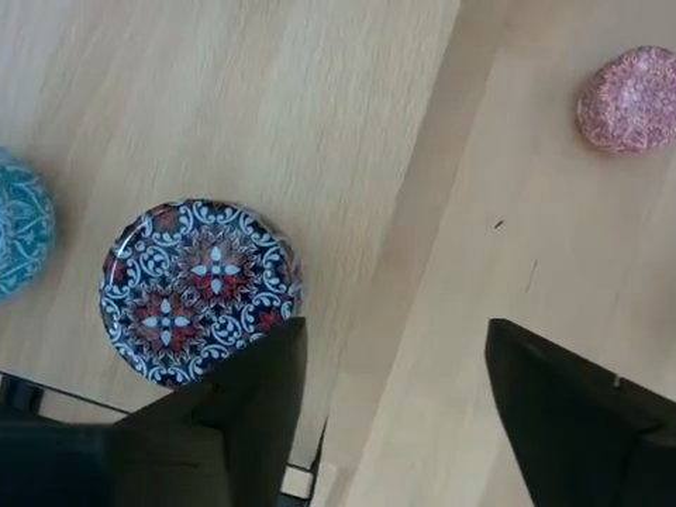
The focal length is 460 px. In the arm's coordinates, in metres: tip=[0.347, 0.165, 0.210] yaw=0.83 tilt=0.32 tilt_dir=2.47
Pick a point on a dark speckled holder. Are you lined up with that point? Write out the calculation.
Dark speckled holder: at (200, 290)
Spot straight below the gripper: (376, 277)
Error right in the picture ≈ -0.057 m
Error up in the picture ≈ 0.009 m, ignoring height (the point only appears below the landing spot because of the viewpoint)
Picture right, in the arm's axes = (cos(yaw), sin(yaw)) = (cos(0.83), sin(0.83)) = (0.675, 0.738)
Picture up, in the arm's axes = (-sin(yaw), cos(yaw)) = (-0.738, 0.675)
Move = error right × picture right + error up × picture up = -0.057 × (0.675, 0.738) + 0.009 × (-0.738, 0.675) = (-0.045, -0.036) m
New position = tip + move = (0.347, 0.165) + (-0.045, -0.036) = (0.302, 0.129) m
Length of the move = √((-0.045)² + (-0.036)²) = 0.058 m
Lined up (within 0.02 m)? 0.058 ≥ 0.02, so no
